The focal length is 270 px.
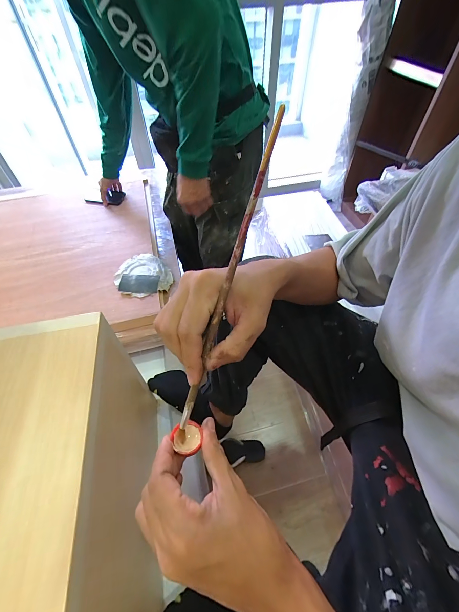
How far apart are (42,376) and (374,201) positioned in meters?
0.798

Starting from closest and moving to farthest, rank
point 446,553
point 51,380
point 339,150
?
1. point 446,553
2. point 51,380
3. point 339,150

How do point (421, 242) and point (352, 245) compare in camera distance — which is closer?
point (421, 242)

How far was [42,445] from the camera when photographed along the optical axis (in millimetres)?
329

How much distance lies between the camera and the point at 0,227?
105.9 cm

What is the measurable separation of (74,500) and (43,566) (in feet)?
0.176

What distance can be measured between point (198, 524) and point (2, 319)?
883 mm

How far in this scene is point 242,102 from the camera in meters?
0.698

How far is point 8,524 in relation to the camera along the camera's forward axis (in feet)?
0.933

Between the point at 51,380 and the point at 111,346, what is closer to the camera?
the point at 51,380

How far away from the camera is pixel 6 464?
0.317m

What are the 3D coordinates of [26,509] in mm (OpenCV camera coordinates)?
(-219, 219, 292)

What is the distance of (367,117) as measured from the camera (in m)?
1.702

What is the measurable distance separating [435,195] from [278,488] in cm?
99.8

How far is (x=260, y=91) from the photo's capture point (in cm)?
73.5

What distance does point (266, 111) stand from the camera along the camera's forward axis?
0.746 m

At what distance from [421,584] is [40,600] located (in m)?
0.356

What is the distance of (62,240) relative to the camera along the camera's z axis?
1009 mm

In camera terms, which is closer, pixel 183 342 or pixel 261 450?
pixel 183 342

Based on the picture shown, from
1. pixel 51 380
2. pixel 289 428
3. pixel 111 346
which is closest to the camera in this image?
pixel 51 380

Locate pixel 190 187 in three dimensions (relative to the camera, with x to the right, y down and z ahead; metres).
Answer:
(-0.096, -0.293, 0.670)

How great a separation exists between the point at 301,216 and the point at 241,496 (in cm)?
110.1

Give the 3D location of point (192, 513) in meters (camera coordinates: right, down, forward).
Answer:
(-0.027, 0.151, 0.197)
